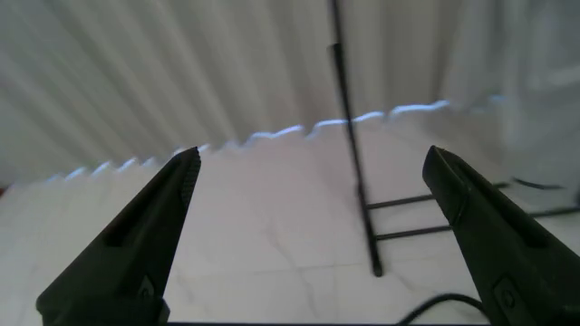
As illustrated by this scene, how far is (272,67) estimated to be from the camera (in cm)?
136.2

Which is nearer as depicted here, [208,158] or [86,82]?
[86,82]

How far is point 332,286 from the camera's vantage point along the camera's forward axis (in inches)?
40.96

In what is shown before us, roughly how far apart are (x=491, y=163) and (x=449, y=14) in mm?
637

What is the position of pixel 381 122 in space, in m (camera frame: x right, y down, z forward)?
(0.489, -0.220, 1.534)

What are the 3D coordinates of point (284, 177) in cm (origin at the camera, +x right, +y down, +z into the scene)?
(-1.9, 6.0, 145.4)

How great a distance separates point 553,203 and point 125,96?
1831 mm

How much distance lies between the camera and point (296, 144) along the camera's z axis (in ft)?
5.224

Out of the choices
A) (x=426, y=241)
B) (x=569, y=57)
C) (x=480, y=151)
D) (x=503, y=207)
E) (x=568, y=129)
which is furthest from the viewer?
(x=480, y=151)

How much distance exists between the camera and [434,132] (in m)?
1.393

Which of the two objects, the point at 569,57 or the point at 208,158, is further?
the point at 208,158

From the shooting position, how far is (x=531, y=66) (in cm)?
69.6

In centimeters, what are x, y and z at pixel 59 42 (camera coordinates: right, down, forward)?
(-96.1, -51.7, 122.2)

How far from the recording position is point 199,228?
1.373 meters

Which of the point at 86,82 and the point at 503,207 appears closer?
the point at 503,207

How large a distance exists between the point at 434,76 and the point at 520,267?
4.909 ft

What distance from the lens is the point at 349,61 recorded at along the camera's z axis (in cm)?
135.6

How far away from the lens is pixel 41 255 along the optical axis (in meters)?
1.511

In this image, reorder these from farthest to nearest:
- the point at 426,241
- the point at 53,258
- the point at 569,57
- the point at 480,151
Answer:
the point at 53,258
the point at 480,151
the point at 426,241
the point at 569,57

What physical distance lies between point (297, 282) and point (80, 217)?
1322 millimetres

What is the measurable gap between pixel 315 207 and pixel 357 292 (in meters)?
0.394

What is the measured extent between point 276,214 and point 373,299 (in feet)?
1.731

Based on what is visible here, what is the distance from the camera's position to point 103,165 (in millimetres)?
1809
